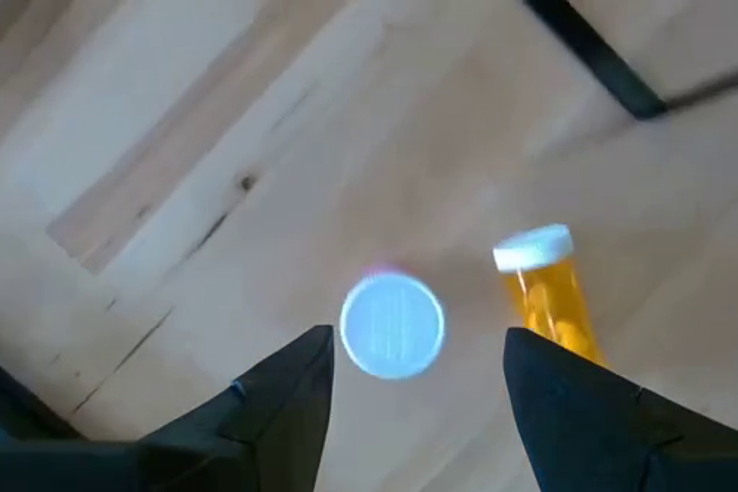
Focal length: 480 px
(1) What direction, left or right, puts the gripper in line with the orange bottle located at (555, 297)?
Solution: right
(2) Tell me the along-axis distance from the gripper's tips to the orange bottle located at (555, 297). (in mm)
Solution: 59
